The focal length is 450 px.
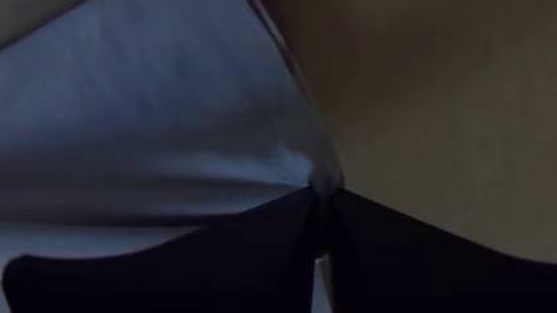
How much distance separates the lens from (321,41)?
15.6cm

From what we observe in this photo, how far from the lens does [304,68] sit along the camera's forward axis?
15.7 cm

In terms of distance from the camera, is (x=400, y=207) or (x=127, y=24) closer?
(x=127, y=24)

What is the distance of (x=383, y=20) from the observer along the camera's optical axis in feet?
0.502

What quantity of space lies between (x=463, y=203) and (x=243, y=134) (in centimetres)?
8.6

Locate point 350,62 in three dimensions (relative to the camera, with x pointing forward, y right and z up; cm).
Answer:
(15.6, 2.5, 3.3)

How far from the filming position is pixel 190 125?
149mm

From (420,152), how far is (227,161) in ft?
0.226

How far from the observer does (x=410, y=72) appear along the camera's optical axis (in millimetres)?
155

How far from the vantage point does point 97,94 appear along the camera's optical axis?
0.484 ft

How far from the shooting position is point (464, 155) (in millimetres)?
158

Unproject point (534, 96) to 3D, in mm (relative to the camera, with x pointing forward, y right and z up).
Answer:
(152, 98, 20)

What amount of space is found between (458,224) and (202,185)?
0.313ft

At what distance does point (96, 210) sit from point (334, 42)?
4.22 inches

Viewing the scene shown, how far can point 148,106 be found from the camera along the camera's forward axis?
0.148 m

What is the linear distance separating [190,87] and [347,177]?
2.52 inches

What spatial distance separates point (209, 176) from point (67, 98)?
58mm

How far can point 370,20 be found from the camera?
153 mm

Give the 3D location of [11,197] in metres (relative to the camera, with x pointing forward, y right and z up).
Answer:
(0.160, -0.109, -0.021)
